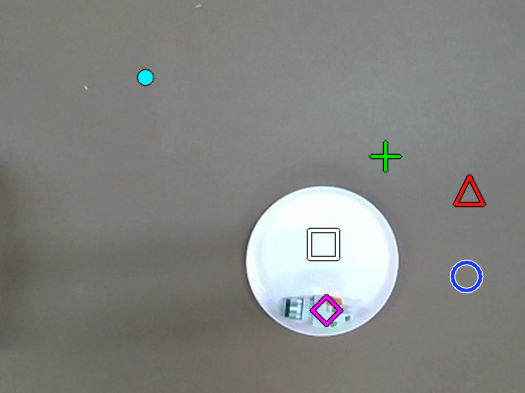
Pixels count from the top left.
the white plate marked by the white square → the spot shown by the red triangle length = 191 mm
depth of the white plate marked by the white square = 638 mm
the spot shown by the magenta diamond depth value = 610 mm
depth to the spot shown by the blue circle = 631 mm
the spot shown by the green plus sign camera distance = 628 mm
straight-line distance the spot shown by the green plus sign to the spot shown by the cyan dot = 306 mm
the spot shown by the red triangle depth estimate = 624 mm
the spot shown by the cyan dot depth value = 640 mm
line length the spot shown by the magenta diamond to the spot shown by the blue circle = 183 mm
